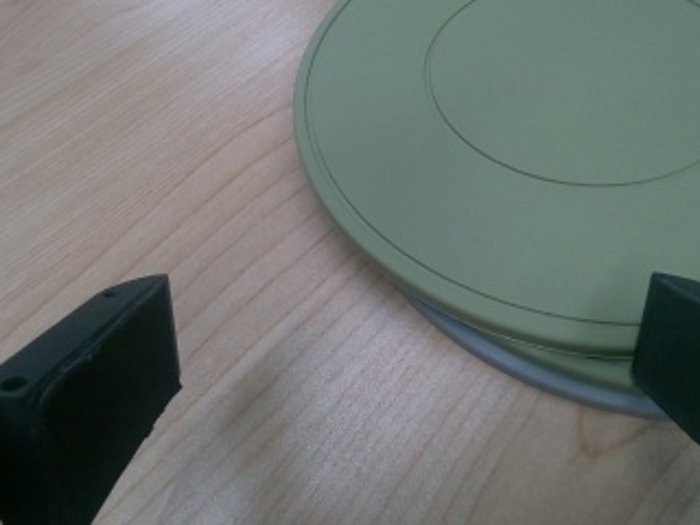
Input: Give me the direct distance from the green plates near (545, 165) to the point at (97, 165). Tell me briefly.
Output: Somewhere around 14.0 cm.
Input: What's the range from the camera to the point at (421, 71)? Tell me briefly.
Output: 13.0 cm from the camera.
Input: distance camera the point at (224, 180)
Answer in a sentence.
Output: It's roughly 14.7 cm from the lens.
